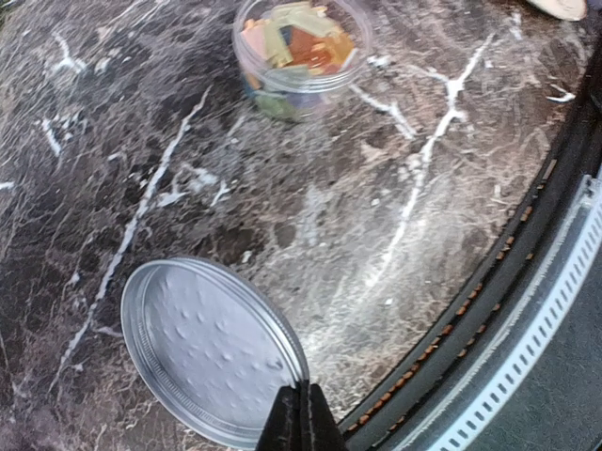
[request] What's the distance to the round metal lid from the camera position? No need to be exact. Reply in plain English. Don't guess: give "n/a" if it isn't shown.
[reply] 12 cm or so.
